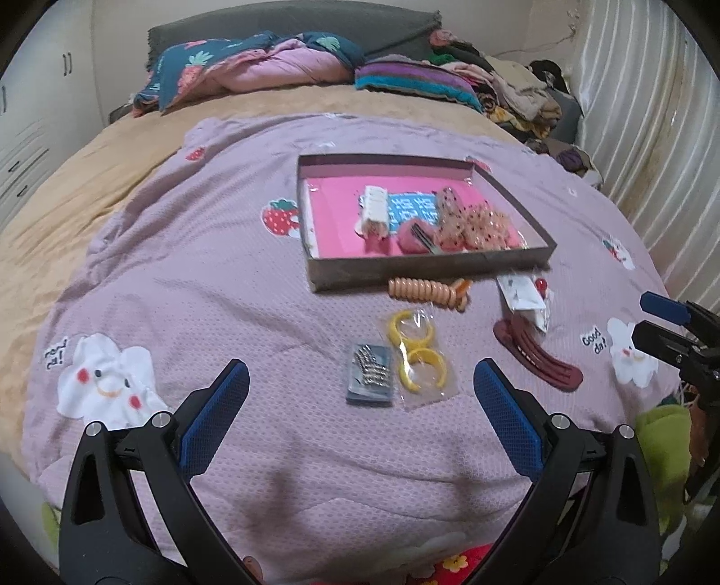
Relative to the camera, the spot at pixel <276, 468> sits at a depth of 6 inches.
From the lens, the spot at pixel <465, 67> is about 48 inches away.
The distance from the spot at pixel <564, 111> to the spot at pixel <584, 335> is 79 inches.
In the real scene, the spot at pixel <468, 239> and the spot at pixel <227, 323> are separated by 10 inches, point to point.
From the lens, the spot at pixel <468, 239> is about 12 inches away.
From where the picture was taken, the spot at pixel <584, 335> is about 9 inches away.
